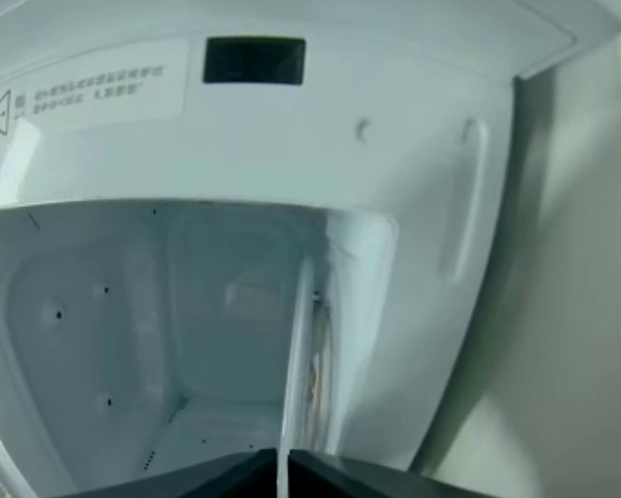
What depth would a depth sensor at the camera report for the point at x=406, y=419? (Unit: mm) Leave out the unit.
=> 73
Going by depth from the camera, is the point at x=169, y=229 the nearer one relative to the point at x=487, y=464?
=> No
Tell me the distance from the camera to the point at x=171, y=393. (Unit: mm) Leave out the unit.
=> 305
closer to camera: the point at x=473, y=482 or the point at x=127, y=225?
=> point at x=473, y=482
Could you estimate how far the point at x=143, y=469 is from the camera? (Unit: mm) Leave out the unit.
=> 198
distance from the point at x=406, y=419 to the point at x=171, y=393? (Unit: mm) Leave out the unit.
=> 352
